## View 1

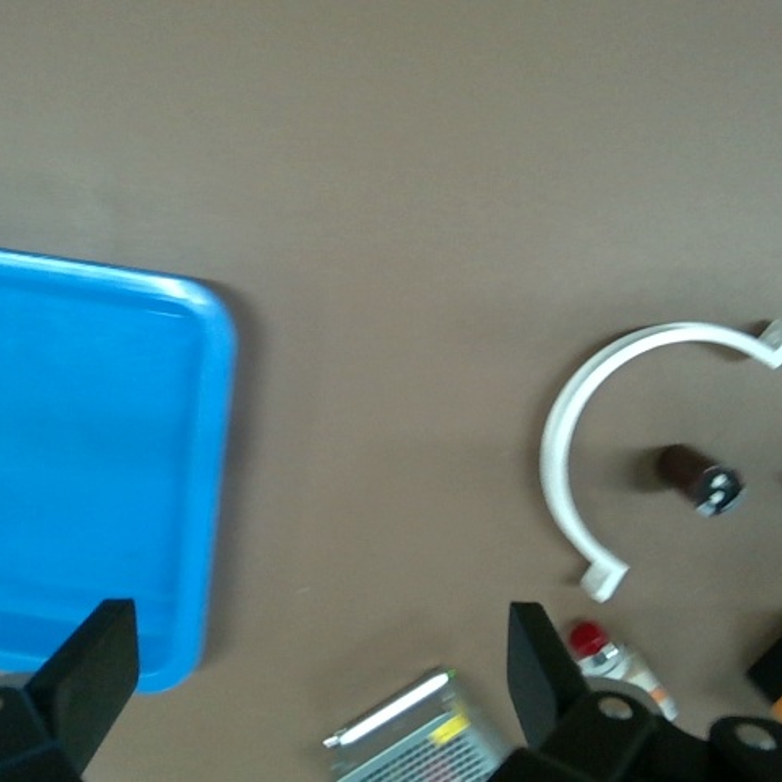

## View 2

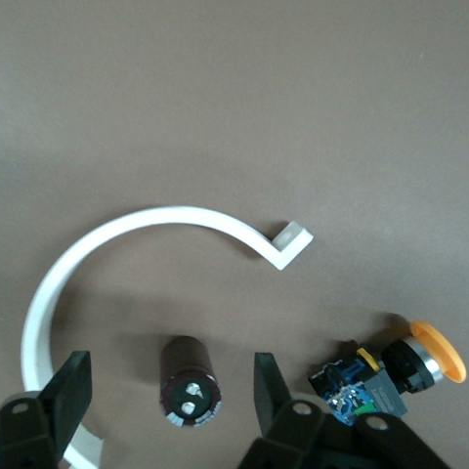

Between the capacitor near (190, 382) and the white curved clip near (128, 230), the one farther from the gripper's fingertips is the white curved clip.
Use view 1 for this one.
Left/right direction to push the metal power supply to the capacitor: right.
